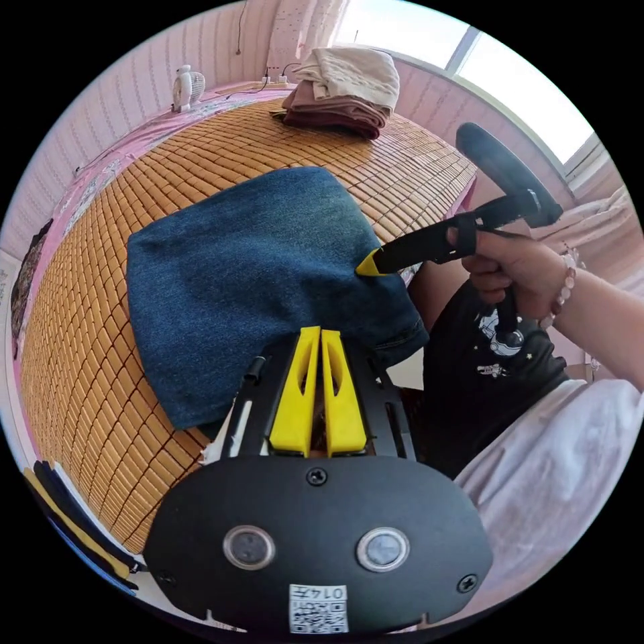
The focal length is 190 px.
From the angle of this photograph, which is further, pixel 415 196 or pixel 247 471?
pixel 415 196

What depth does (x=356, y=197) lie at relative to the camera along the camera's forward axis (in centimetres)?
27.7

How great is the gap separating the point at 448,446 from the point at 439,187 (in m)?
0.523

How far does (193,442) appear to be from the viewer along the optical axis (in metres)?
0.156

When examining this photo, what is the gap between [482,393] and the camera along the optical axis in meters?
0.159

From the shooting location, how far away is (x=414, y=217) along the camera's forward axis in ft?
0.934

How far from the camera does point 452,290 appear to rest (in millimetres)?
249

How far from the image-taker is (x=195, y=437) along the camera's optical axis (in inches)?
6.23

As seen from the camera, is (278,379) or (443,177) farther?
(443,177)

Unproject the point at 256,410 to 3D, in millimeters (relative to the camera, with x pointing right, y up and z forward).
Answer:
(-27, -33, 69)

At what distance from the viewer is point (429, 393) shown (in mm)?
248

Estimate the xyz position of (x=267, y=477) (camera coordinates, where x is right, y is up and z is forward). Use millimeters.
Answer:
(-17, -44, 44)

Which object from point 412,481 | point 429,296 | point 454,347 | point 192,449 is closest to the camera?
point 412,481

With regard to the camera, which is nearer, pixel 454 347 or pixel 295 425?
pixel 295 425

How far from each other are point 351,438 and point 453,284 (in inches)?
11.36

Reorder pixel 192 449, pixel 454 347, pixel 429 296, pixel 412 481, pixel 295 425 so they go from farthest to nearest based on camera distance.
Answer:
1. pixel 429 296
2. pixel 454 347
3. pixel 192 449
4. pixel 295 425
5. pixel 412 481

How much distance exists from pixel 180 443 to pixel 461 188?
79.2 centimetres

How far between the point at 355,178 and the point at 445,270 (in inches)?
9.34

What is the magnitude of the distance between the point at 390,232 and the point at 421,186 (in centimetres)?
20.4

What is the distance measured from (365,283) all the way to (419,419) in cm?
24.1

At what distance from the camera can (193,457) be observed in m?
0.151

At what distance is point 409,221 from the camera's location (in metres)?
0.279

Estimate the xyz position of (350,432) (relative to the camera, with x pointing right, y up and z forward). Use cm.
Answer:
(1.0, -3.9, 6.4)
